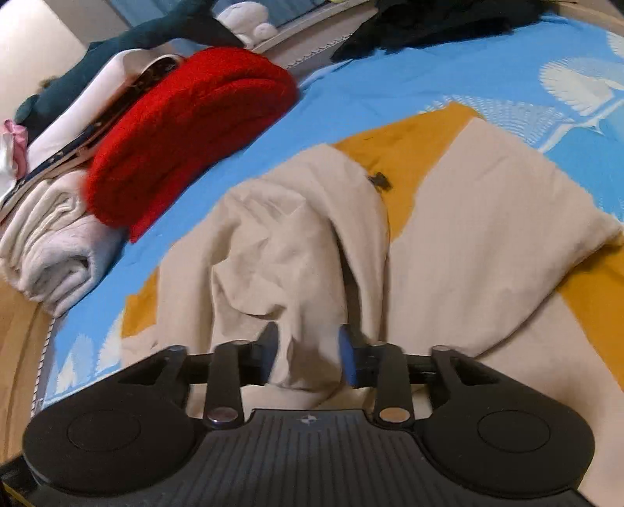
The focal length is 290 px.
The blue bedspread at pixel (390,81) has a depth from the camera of 0.467 metres.
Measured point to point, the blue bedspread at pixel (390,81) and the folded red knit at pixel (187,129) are 0.432 metres apart.
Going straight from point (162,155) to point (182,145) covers 0.054 metres.
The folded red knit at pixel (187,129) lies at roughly 0.546 metres from the camera.
